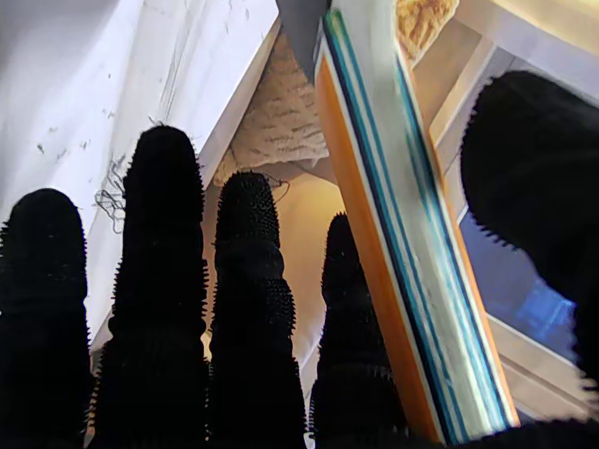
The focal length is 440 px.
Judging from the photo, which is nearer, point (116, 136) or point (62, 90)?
point (62, 90)

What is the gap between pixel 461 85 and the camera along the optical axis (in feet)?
1.59

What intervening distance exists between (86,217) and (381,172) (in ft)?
0.76

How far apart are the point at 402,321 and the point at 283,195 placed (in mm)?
433

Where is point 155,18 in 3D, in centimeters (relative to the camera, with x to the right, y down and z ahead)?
(-7.5, -10.8, 21.9)

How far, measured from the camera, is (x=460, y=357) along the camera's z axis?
0.277 feet

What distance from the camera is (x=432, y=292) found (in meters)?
0.09

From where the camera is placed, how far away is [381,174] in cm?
8.2

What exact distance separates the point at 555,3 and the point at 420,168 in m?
0.51

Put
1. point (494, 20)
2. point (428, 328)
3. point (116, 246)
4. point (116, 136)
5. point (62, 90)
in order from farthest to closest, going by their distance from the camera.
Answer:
point (494, 20)
point (116, 246)
point (116, 136)
point (62, 90)
point (428, 328)

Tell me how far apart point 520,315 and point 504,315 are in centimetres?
1.5

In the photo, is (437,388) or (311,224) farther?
(311,224)

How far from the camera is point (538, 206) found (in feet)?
0.20

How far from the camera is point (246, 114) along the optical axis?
513 millimetres

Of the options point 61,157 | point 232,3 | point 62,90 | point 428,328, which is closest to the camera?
point 428,328

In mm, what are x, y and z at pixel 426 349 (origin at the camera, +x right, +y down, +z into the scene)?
(23, 23, 85)

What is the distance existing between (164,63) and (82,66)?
0.246ft

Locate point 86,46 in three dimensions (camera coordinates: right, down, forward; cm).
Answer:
(-9.3, -7.8, 17.9)

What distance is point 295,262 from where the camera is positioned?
1.684ft

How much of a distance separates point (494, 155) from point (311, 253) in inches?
17.62

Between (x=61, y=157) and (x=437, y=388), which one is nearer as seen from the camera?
(x=437, y=388)

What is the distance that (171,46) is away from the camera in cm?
25.0

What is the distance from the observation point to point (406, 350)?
0.283 feet
